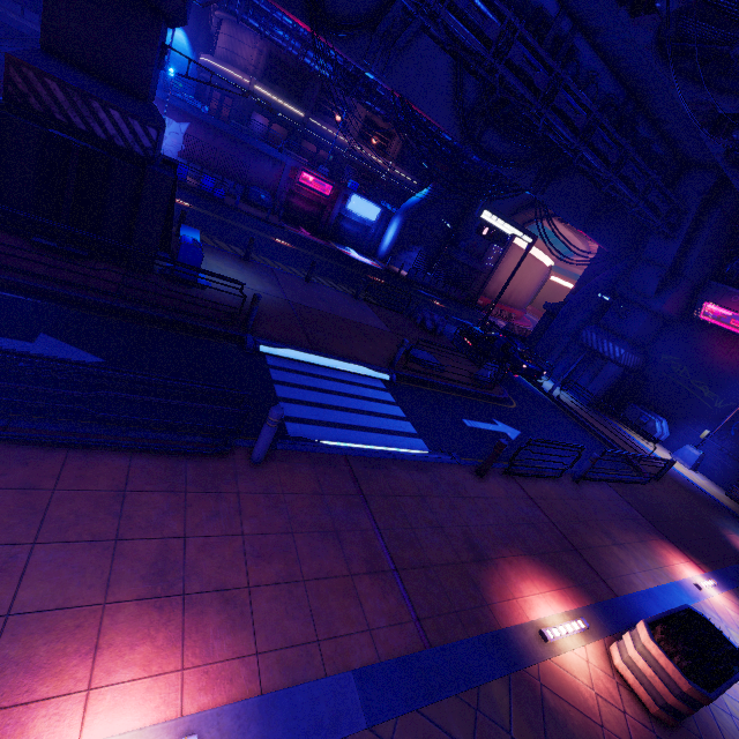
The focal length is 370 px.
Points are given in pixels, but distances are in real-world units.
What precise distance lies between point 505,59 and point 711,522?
58.0ft

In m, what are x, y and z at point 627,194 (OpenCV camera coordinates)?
(11.37, -7.71, 16.28)

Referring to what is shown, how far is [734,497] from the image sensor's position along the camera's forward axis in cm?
1786

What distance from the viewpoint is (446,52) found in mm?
14320

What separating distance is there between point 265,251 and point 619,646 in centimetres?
2011

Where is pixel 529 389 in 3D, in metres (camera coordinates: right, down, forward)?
(8.50, 1.07, 19.64)

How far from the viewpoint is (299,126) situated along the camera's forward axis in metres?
35.2

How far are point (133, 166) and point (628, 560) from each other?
15.4 metres

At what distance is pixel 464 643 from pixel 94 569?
4543 mm

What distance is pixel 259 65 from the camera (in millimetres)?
32156

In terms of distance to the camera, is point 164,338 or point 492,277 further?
point 492,277

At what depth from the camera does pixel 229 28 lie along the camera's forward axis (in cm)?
3127

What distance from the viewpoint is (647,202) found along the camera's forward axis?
57.3 feet

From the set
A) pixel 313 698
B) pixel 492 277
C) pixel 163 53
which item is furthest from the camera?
pixel 492 277

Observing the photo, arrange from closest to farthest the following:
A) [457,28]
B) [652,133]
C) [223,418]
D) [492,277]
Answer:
1. [223,418]
2. [457,28]
3. [652,133]
4. [492,277]

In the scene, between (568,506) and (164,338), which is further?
(568,506)

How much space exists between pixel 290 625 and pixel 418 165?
46525 millimetres

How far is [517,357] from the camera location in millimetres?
18469

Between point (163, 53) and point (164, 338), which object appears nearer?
point (164, 338)

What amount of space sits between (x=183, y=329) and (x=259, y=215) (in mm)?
22194

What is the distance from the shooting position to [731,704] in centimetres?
617

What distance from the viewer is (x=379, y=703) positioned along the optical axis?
3.89 m

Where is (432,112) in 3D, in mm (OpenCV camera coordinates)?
(2575, -10511, 15117)
